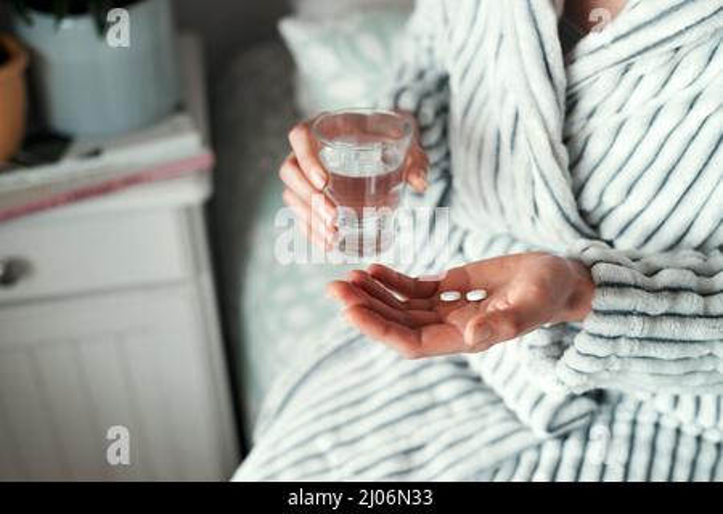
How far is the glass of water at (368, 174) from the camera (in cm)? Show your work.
Edge pixels: (347, 109), (380, 254)
True span ≈ 11.7 cm
Span in pixels = √((380 − 347)² + (254 − 109)²) = 149 px
Focal length ≈ 870 px
Depth = focal length × true span ÷ span in pixels = 870 × 11.7 ÷ 149 = 68.3 cm
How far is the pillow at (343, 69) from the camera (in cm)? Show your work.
Edge pixels: (277, 25), (404, 25)
True span ≈ 16.5 cm
Span in pixels = 404 − 277 = 127 px
Depth = focal length × true span ÷ span in pixels = 870 × 16.5 ÷ 127 = 113.0 cm
